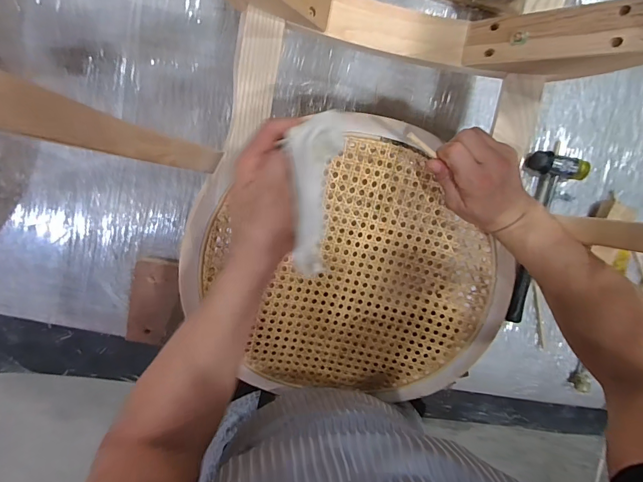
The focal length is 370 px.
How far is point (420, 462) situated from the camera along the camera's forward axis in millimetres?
294

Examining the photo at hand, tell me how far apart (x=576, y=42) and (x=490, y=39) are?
0.088 meters

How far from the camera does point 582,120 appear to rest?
23.91 inches

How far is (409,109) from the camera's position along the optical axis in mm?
580

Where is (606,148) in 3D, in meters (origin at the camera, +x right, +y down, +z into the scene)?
(0.477, -0.155, 0.616)

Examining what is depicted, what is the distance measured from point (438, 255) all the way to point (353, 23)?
1.038 feet

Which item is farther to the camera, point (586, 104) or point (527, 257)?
point (586, 104)

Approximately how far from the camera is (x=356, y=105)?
57.5 centimetres

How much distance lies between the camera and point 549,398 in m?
0.653

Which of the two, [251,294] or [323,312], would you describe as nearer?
[251,294]

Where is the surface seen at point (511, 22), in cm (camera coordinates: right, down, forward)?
(21.8, -25.0, 42.0)

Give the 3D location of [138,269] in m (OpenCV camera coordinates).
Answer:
(-0.278, 0.044, 0.560)

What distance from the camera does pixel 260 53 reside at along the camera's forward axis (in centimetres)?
42.3

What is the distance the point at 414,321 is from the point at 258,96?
374 mm

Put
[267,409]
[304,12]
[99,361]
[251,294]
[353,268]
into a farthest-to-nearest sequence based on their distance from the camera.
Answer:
[99,361] > [353,268] > [267,409] > [304,12] > [251,294]

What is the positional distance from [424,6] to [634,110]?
0.394 meters

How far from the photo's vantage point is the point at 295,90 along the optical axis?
1.846ft

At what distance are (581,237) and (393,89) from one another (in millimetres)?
337

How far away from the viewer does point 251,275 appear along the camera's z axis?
0.332 metres

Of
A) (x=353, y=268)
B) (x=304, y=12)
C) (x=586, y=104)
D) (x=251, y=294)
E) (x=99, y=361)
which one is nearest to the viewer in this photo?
(x=251, y=294)

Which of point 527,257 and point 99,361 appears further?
point 99,361

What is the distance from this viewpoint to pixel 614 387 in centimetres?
37.1

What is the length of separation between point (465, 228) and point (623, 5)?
0.274 meters
